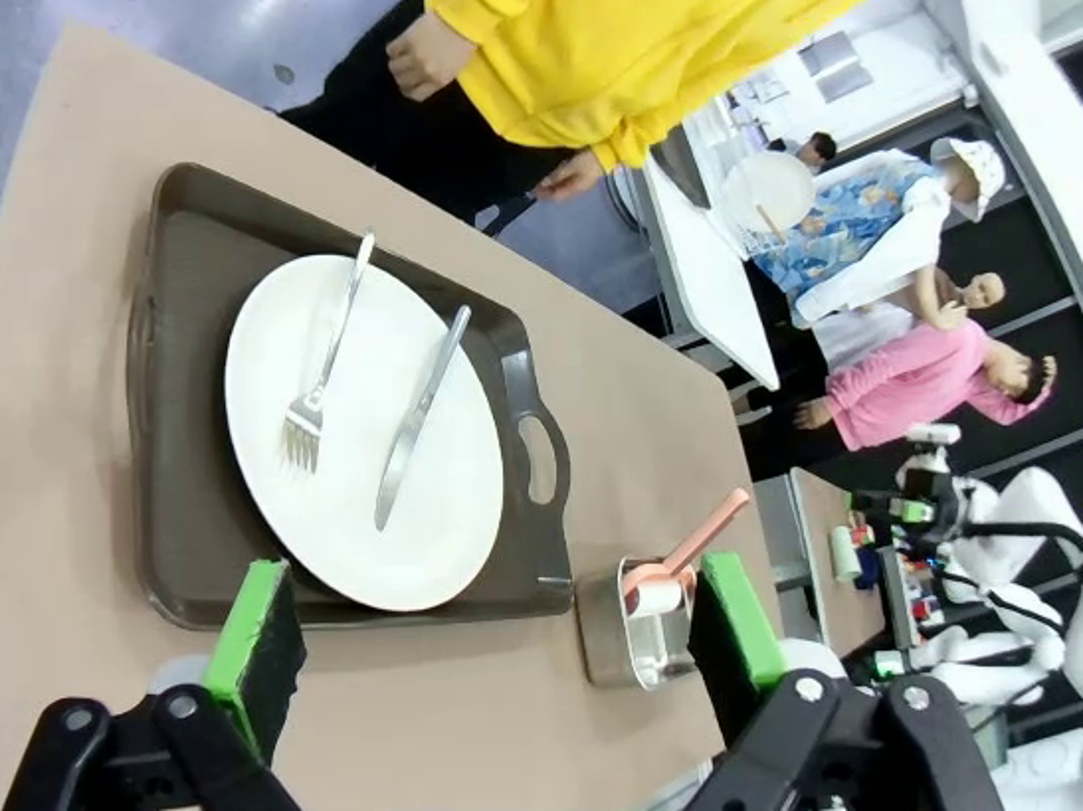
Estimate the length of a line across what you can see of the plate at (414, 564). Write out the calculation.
True size ≈ 25.2 cm
Edge pixels: (279, 267), (446, 599)
Size in the image = √((446 - 279)² + (599 - 267)²) = 372 px
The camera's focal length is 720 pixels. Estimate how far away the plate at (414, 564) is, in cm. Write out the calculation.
Depth = focal length × true size / size in the image = 720 × 25.2 / 372 = 48.8 cm
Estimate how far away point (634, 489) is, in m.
0.819
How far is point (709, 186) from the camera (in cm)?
170.7
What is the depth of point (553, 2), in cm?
74.5
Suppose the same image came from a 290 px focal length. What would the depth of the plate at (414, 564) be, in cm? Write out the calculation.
Depth = focal length × true size / size in the image = 290 × 25.2 / 372 = 19.6 cm
